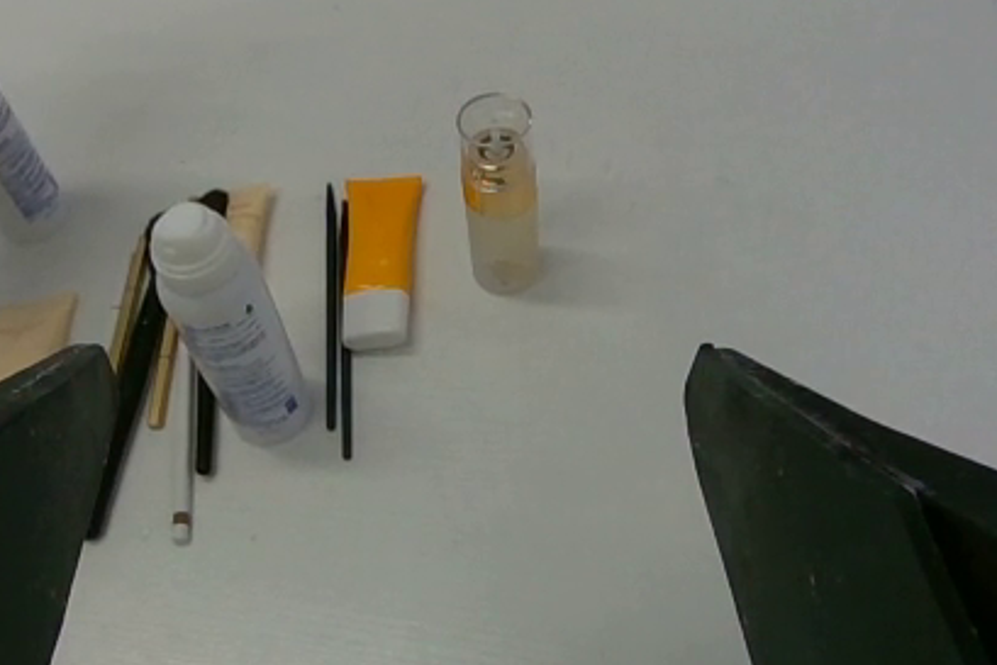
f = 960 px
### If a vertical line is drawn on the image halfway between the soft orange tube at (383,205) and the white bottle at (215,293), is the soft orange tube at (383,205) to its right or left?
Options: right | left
right

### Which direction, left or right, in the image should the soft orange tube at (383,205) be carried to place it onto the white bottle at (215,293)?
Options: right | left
left

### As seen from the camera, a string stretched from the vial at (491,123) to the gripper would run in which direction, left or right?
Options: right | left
left

